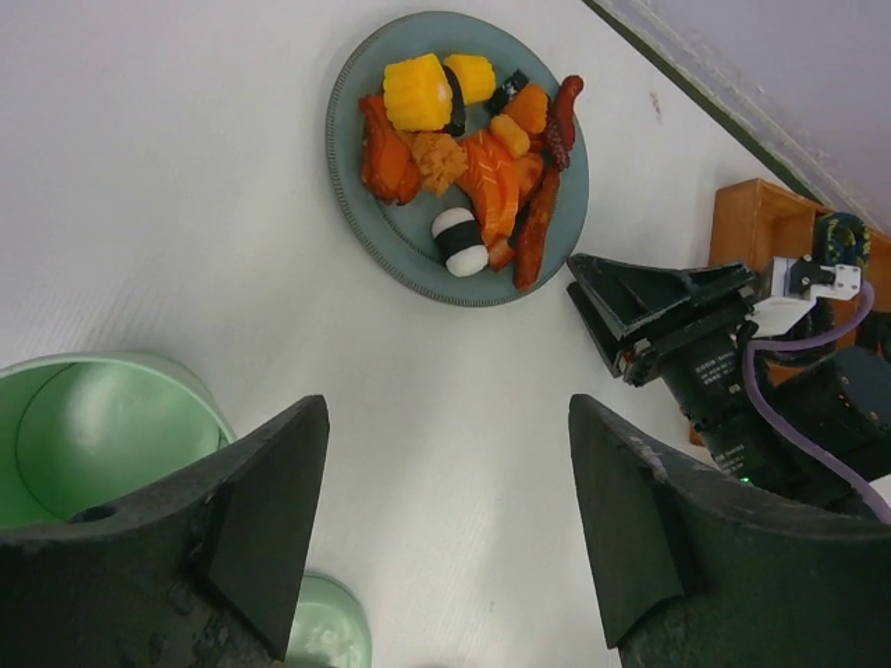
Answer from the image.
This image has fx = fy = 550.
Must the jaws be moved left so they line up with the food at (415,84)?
Yes

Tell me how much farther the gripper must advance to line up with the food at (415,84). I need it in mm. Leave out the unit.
264

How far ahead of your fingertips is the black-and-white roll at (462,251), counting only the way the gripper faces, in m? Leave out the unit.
0.20

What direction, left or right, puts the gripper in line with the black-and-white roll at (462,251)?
right

